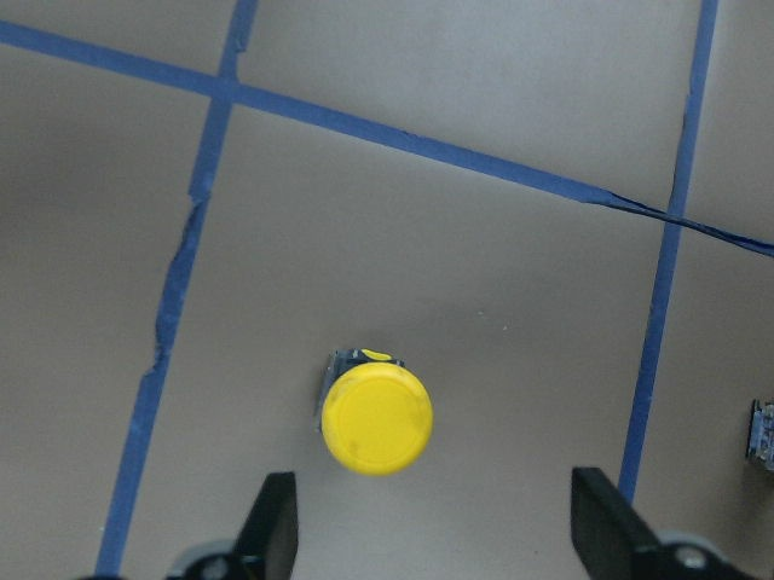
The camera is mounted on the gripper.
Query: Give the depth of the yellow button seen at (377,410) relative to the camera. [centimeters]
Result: The yellow button seen at (377,410) sits about 18.9 centimeters away.
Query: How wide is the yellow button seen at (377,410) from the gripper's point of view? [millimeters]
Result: I'd say 38 millimeters.
